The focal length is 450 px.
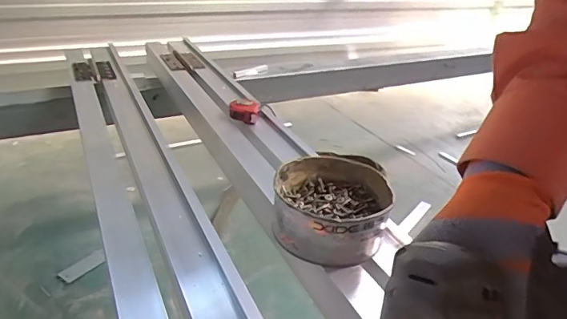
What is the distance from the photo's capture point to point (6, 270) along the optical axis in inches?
54.62

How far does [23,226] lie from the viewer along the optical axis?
155.3cm

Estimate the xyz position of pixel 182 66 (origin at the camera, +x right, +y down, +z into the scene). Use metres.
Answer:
(-0.299, -0.278, 1.355)

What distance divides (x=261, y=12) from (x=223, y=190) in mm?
1441

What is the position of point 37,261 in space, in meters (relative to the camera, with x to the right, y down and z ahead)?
(-0.780, 0.323, 1.440)

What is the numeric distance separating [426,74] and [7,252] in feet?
5.770

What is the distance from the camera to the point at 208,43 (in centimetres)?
274.8

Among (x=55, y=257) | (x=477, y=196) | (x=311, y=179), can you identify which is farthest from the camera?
(x=55, y=257)

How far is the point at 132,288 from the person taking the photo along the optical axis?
1.937 feet

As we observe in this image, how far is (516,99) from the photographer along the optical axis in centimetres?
29.8

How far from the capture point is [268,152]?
100.3 centimetres

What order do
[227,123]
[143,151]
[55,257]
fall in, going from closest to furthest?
[143,151] < [227,123] < [55,257]

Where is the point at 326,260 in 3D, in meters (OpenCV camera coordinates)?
(0.056, 0.131, 0.593)

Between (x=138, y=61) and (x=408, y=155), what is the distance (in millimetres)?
1562

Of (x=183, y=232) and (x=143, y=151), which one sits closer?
(x=183, y=232)

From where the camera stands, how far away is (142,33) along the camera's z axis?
7.953 feet

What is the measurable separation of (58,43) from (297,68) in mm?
1262

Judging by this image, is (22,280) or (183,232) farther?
(22,280)

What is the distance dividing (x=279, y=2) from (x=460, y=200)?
8.937ft

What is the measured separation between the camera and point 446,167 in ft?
7.452

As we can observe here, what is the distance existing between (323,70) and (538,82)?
150.2cm

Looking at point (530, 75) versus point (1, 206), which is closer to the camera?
point (530, 75)

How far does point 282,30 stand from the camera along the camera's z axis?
2886 millimetres
